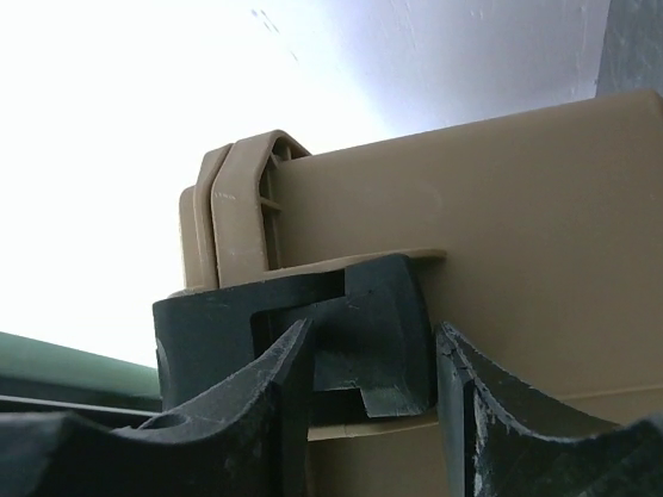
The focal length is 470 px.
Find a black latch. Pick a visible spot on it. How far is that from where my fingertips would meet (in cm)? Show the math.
Where the fingertips would meet: at (372, 331), depth ≈ 14.9 cm
Black latch: at (388, 328), depth ≈ 14.0 cm
Forward = object depth − fingertip depth = 14.0 − 14.9 = -0.9 cm
Right of the fingertips ≈ 0.5 cm
Down from the fingertips ≈ -0.2 cm
Total distance = √(forward² + right² + down²) = √((-0.9)² + 0.5² + (-0.2)²) = 1.0 cm
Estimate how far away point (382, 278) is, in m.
0.14
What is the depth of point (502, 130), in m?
0.18
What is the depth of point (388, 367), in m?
0.14
